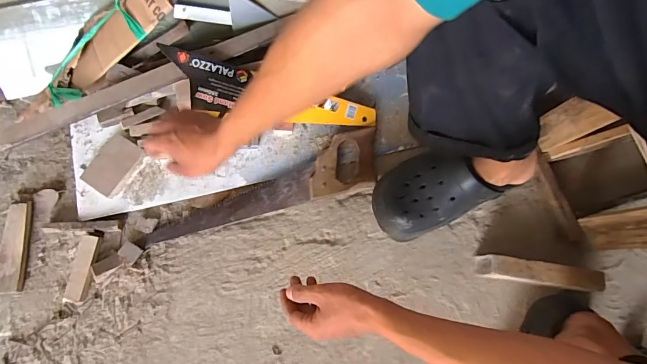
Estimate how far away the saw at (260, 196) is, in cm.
63.9
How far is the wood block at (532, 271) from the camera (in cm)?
58.8
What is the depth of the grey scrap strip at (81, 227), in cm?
62.4
